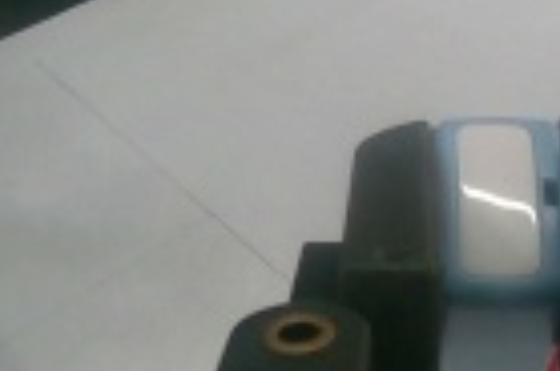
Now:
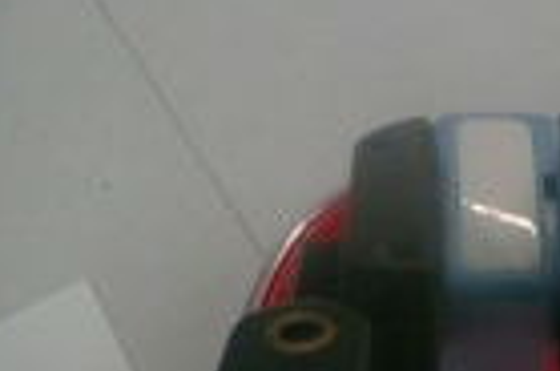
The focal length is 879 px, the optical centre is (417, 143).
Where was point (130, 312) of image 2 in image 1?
out of view
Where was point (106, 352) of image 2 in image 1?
out of view
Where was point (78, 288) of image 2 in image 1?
out of view
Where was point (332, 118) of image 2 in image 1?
hidden
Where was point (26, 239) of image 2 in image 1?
out of view
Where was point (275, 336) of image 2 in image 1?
on the gripper
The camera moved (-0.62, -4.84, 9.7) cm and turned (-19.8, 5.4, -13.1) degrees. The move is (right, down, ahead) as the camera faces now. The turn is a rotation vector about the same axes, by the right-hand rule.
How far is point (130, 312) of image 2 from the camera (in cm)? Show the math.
In image 1: out of view, so can't triangulate
Estimated depth ≈ 15.5 cm
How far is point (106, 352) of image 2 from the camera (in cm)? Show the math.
In image 1: out of view, so can't triangulate
Estimated depth ≈ 15.0 cm
